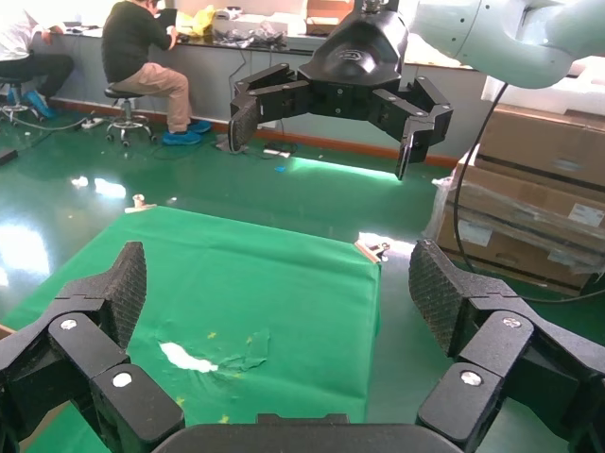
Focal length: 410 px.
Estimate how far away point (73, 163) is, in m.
3.104
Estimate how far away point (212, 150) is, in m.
3.313
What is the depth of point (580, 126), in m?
1.550
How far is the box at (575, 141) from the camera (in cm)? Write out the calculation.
Real size ≈ 30.1 cm
Edges: (563, 190), (583, 115)
Size in pixels = √((583 - 563)² + (190 - 115)²) = 78 px
Depth = focal length · real size / size in pixels = 410 · 30.1 / 78 = 158.2 cm
